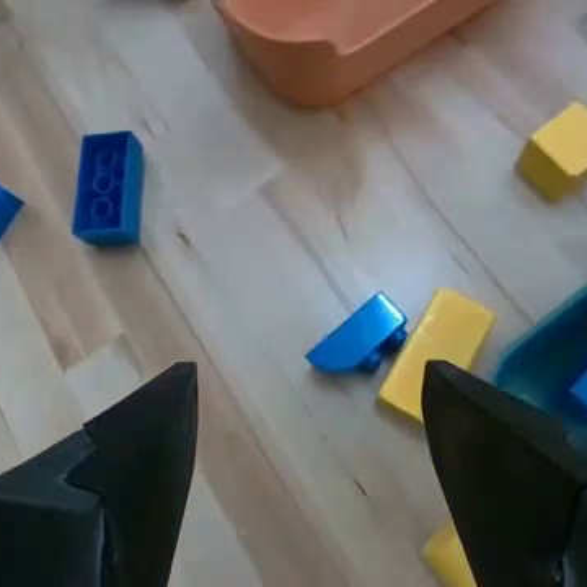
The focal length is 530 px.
length estimate for the blue block at (106, 219) (inches): 2.7
the blue block at (106, 219) aperture needed (inches): 1.5
distance from camera to the blue block at (106, 219) (inches): 12.0
